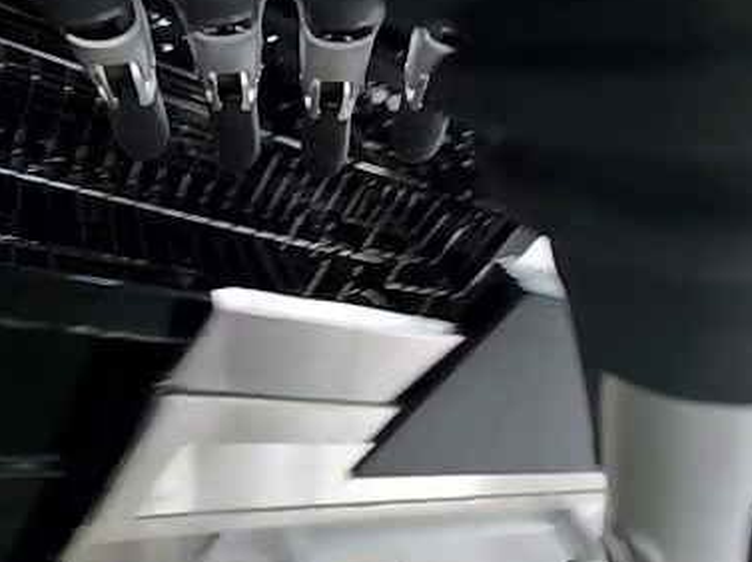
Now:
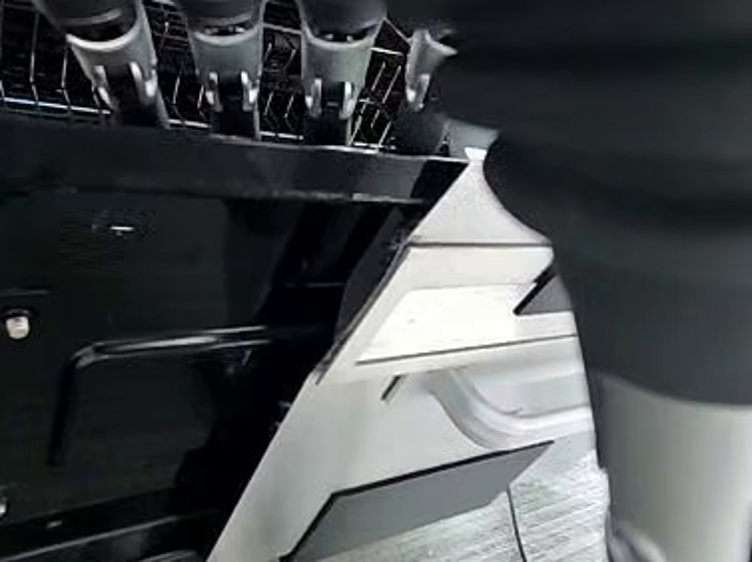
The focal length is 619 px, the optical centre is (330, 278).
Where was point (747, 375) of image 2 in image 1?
on the gripper
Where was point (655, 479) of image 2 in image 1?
on the gripper
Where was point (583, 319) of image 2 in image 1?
on the gripper
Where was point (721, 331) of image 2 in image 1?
on the gripper
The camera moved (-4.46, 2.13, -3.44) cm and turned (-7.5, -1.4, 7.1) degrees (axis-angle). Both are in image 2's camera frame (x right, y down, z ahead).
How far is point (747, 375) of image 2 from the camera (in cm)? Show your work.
Match in image 1: it moves with the camera, so can't triangulate
Estimated depth ≈ 6.0 cm
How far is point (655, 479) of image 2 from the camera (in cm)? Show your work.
Match in image 1: it moves with the camera, so can't triangulate
Estimated depth ≈ 7.1 cm
